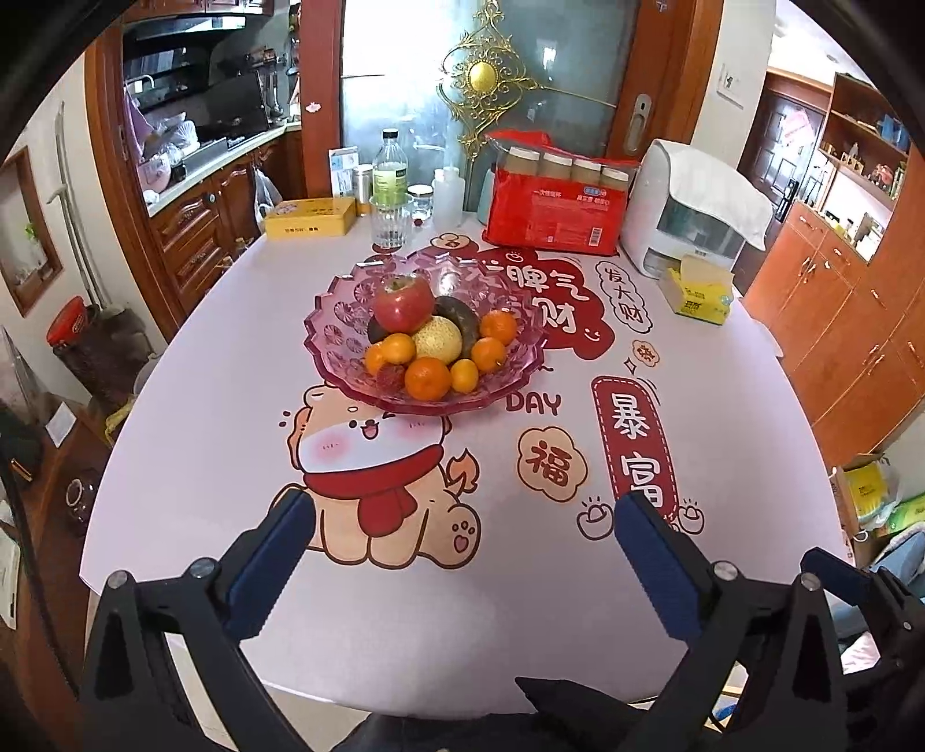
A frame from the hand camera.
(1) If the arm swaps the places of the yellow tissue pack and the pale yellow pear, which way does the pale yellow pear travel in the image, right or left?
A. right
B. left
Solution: A
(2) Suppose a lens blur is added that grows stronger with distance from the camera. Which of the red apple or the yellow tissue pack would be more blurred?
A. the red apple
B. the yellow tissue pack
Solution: B
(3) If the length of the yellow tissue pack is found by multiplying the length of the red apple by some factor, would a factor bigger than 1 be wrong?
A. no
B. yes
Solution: A
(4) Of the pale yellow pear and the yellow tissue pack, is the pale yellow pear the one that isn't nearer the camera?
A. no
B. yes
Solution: A
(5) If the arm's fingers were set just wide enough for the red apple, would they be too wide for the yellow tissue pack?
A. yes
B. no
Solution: B
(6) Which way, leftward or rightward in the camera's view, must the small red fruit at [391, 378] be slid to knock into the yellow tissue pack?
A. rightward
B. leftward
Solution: A
